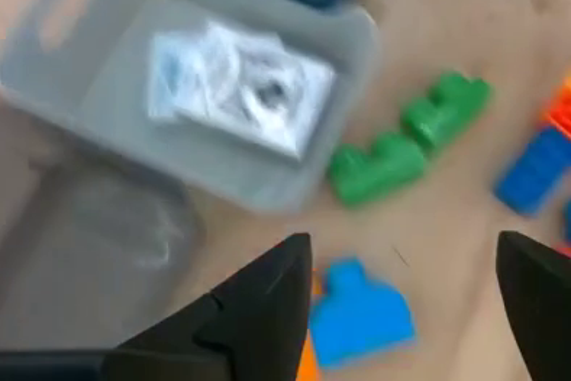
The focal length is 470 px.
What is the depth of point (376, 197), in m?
0.34
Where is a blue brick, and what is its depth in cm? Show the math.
Pixel: (361, 313)
Edge pixels: (338, 261), (370, 353)
Span in the image = sqrt((370 - 338)**2 + (353 - 261)**2) = 97 px
Actual span ~ 6.1 cm
Distance = focal length * actual span / span in the image = 470 * 6.1 / 97 = 29.6 cm
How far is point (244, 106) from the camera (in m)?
0.31
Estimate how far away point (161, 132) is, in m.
0.34
